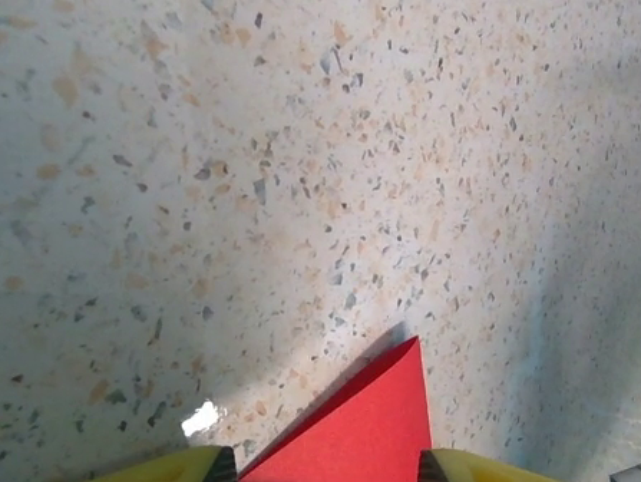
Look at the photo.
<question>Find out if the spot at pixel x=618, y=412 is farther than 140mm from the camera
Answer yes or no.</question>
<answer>Yes.</answer>
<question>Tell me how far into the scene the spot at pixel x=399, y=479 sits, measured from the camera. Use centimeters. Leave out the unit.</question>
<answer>14.1</answer>
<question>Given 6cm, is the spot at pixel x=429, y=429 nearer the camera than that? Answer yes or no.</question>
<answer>No.</answer>
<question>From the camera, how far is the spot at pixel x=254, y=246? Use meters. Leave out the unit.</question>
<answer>0.097</answer>
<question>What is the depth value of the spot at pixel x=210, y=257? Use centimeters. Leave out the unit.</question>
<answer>9.0</answer>
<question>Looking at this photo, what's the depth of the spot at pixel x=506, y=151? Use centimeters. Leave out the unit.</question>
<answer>16.6</answer>
